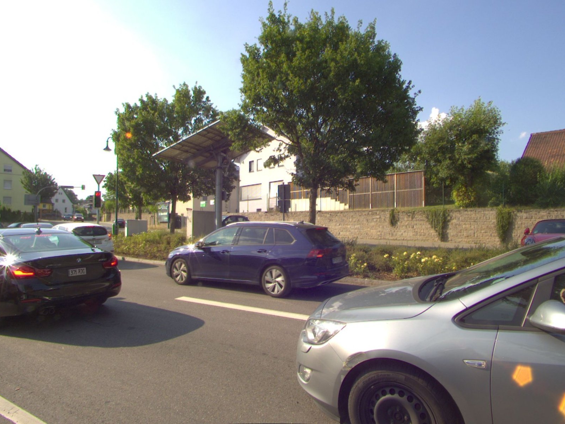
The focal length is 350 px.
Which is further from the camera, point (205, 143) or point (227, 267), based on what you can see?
point (205, 143)

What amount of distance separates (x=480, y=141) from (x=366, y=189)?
29.6 feet

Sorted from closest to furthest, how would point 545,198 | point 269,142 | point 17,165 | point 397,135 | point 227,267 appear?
point 227,267, point 397,135, point 269,142, point 545,198, point 17,165

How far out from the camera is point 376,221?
2463 centimetres

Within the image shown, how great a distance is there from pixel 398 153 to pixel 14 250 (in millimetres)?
9156

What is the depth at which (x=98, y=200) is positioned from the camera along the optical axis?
24.0 m

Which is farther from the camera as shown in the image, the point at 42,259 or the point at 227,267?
the point at 227,267

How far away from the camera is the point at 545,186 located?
62.1ft

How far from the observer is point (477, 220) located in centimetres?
2006

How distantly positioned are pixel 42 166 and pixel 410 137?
200ft

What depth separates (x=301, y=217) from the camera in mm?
29828

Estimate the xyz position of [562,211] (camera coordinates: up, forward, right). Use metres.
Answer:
(-0.01, 17.42, 13.59)

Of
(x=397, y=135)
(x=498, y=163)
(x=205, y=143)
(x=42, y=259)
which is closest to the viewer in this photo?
(x=42, y=259)

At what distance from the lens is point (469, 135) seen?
2132cm

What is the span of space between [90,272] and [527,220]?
2041cm

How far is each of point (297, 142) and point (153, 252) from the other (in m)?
7.21

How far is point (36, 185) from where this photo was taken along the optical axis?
2063 inches

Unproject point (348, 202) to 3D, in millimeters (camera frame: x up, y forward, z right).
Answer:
(715, 29681, 5539)

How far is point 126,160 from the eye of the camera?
17598 millimetres

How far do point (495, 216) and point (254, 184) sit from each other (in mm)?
27697

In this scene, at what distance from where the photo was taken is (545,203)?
1890cm

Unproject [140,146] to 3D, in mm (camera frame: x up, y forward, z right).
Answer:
(2971, 16291, -6750)

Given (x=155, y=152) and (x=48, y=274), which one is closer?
(x=48, y=274)
